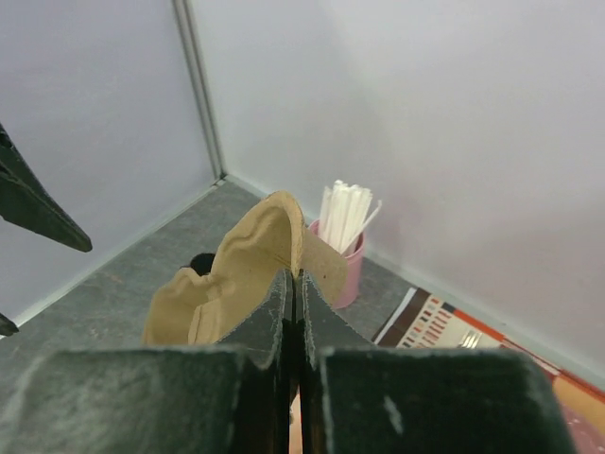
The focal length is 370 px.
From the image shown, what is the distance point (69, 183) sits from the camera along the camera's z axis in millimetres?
749

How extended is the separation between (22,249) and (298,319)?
2.779ft

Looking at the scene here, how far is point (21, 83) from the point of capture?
0.612 metres

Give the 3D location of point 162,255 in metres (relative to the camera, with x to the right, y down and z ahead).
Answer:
(-0.314, 0.063, 0.835)

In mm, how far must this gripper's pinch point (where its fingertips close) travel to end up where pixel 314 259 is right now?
25

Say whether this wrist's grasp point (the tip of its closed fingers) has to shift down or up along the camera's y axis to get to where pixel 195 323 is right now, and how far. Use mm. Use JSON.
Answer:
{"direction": "down", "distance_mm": 36}

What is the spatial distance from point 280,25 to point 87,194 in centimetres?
53.0

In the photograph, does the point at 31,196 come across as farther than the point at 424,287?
No

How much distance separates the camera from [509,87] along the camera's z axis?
1.551ft

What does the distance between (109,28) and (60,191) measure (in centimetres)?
32.9

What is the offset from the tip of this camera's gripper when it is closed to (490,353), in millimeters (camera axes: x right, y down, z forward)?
(19, -9, -115)

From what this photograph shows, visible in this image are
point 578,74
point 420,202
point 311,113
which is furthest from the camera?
point 311,113

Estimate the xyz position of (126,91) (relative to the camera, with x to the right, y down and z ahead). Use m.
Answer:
(-0.359, -0.281, 0.754)

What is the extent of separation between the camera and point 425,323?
0.694 meters

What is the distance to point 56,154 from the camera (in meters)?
0.703

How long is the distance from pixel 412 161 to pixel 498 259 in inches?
8.93

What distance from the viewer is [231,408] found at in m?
0.032

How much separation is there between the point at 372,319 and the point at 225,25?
2.117 feet

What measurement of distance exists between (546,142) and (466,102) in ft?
0.383

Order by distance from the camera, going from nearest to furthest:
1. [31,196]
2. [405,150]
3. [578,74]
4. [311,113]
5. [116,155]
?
[31,196] → [578,74] → [405,150] → [311,113] → [116,155]

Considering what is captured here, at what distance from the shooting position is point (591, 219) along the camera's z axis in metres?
0.501

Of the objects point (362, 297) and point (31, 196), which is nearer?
point (31, 196)

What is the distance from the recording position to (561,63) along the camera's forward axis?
0.424 m

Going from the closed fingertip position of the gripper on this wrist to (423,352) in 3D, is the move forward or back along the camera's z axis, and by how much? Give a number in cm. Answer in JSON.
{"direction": "back", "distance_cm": 11.5}

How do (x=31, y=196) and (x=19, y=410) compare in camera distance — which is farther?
(x=31, y=196)

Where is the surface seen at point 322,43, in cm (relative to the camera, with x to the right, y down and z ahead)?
(3.7, -30.7, 61.2)

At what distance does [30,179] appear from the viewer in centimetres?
22.8
